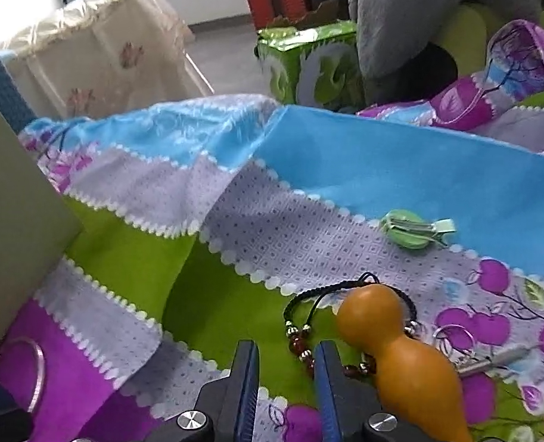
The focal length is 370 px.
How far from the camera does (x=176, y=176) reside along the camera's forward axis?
0.248m

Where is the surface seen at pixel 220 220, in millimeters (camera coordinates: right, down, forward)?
(-25, 0, 173)

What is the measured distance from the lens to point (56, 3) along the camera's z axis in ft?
5.723

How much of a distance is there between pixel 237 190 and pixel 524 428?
0.171 meters

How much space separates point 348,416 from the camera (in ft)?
0.256

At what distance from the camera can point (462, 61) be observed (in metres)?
0.402

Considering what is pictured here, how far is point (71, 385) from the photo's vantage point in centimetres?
14.6

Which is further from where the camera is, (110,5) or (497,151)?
(110,5)

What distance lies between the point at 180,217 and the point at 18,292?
0.123 m

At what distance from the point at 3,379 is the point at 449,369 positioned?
0.234 m

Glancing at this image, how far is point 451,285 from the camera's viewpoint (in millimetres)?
152

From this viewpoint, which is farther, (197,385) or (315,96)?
(315,96)

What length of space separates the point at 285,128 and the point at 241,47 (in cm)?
168.3

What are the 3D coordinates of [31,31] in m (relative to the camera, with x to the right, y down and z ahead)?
(-0.407, -0.335, 0.461)

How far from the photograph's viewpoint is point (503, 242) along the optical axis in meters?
0.158

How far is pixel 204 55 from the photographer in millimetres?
1752

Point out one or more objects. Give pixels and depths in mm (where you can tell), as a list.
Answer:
- small metal key ring [494,357]
- orange gourd charm [398,360]: 114 mm
- small green clip [416,226]: 166 mm

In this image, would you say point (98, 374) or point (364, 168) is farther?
point (364, 168)
